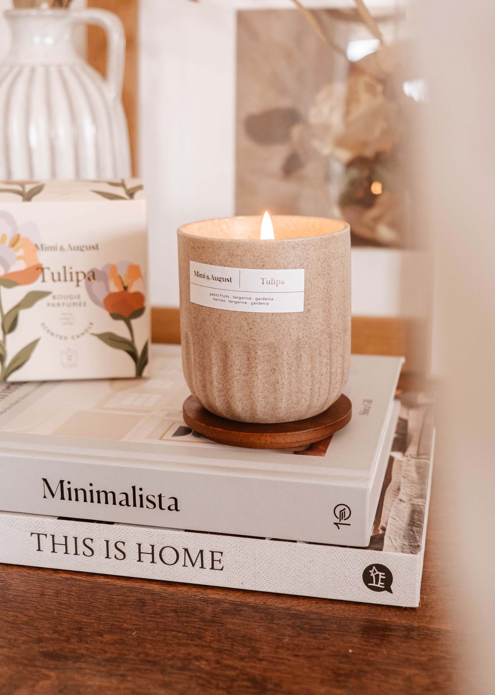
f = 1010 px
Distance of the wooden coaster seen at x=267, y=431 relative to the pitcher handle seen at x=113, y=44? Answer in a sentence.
Going straight from the pitcher handle seen at x=113, y=44 to the wooden coaster seen at x=267, y=431 covers 34.1 centimeters.
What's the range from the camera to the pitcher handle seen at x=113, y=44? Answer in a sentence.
The estimated depth of the pitcher handle seen at x=113, y=44 from the camera is 70.7 centimeters.
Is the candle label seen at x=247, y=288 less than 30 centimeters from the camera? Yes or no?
No
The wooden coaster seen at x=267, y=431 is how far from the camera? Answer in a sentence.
The z-distance from the camera to the wooden coaster seen at x=267, y=431 is 50.3 centimeters.
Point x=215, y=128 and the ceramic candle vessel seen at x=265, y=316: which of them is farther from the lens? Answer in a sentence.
As for point x=215, y=128 and the ceramic candle vessel seen at x=265, y=316, the farther away is point x=215, y=128.
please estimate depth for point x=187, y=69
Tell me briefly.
The camera sees point x=187, y=69 at a depth of 72.6 centimeters.
